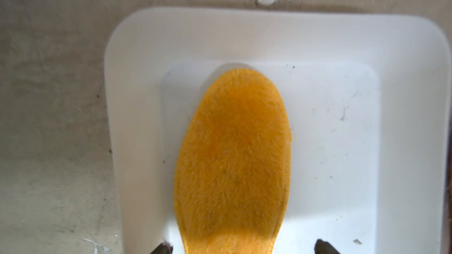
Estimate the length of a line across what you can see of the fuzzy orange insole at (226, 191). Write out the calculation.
Real size ≈ 7.8 cm
Edges: (173, 190), (288, 194)
Size in the image = √((288 − 173)² + (194 − 190)²) = 115 px
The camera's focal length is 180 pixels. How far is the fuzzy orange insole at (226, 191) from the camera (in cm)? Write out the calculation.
Distance from the camera = focal length × real size ÷ size in the image = 180 × 7.8 ÷ 115 = 12.2 cm
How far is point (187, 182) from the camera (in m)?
0.12
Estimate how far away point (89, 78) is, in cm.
11.9
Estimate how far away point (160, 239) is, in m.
0.12
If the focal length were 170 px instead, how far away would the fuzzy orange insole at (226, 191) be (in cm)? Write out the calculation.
Distance from the camera = focal length × real size ÷ size in the image = 170 × 7.8 ÷ 115 = 11.5 cm
